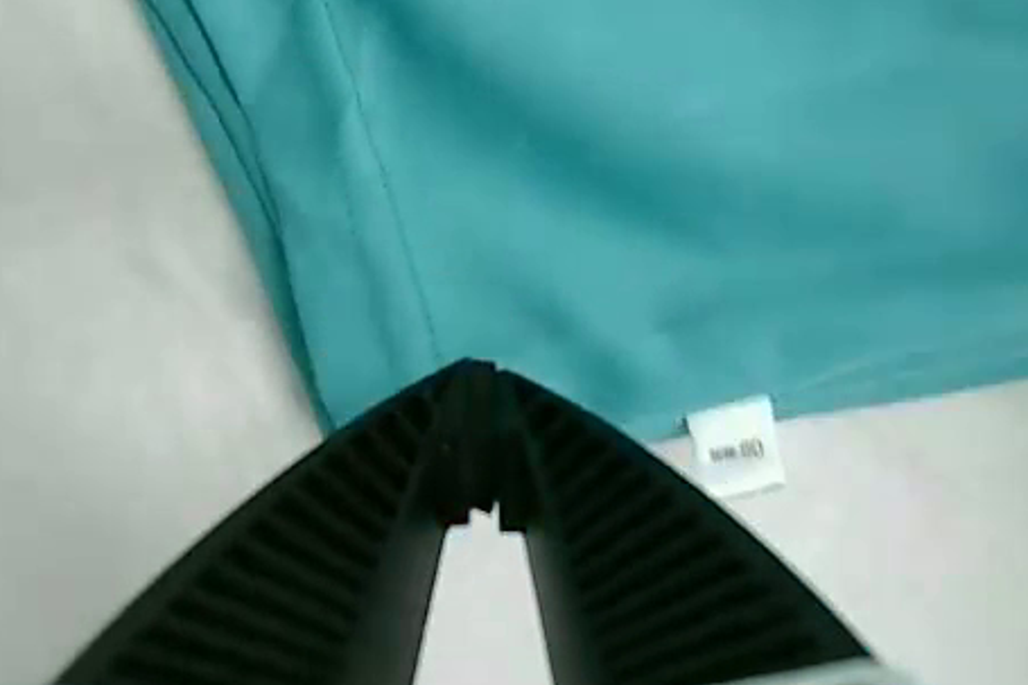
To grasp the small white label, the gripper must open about 1.5 centimeters.
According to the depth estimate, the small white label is 18.1 centimeters from the camera.
